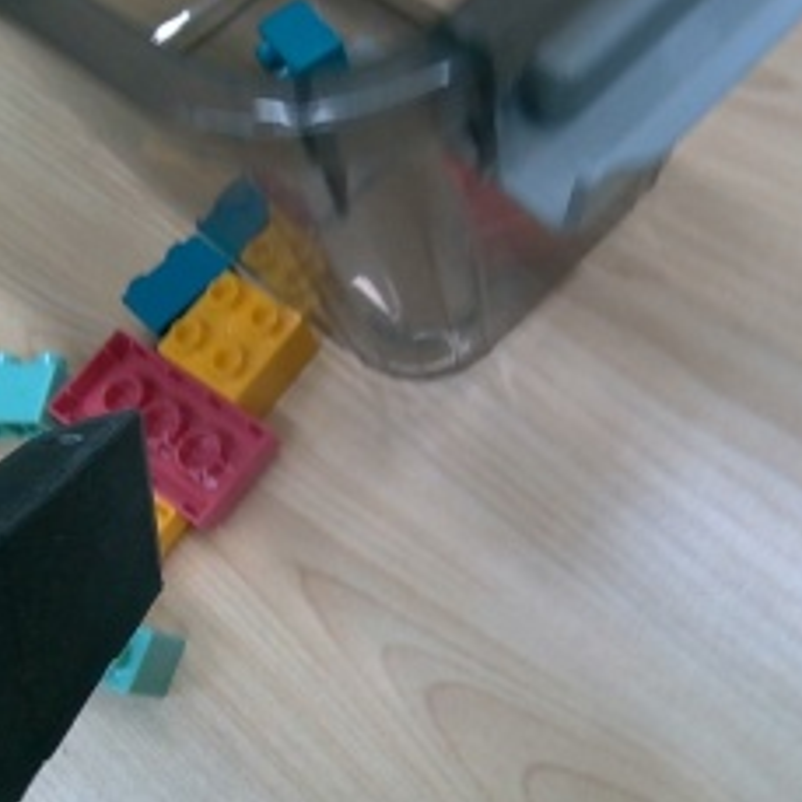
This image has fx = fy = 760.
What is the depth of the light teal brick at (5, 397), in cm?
23.2
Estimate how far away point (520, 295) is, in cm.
20.5
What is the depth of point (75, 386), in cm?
22.3
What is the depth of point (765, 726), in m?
0.177
